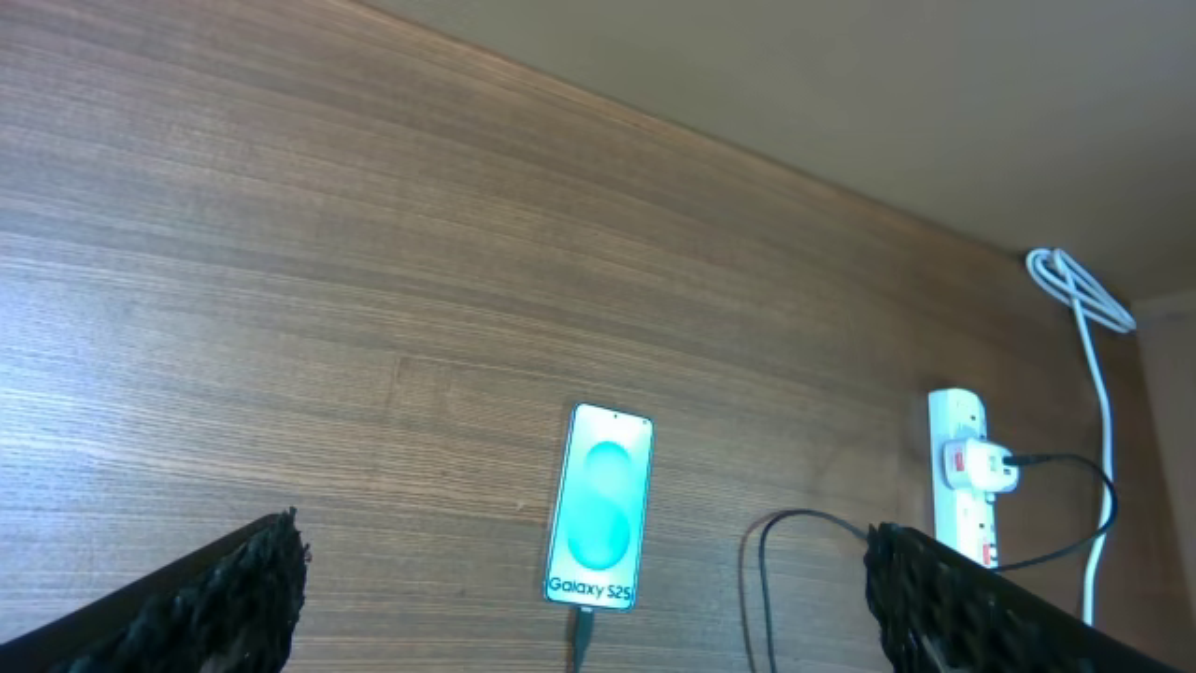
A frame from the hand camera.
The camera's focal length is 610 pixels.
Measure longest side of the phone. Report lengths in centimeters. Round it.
14 cm
